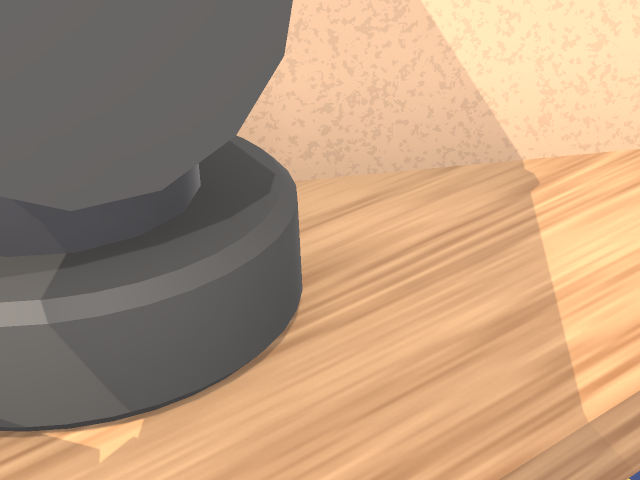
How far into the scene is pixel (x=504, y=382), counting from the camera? 11.1 in
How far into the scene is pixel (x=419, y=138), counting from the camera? 15.7 in
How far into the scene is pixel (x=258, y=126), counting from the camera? 15.3 in
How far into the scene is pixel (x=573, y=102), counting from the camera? 15.8 in
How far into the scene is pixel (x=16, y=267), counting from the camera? 10.7 in
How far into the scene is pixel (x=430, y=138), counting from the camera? 15.7 in
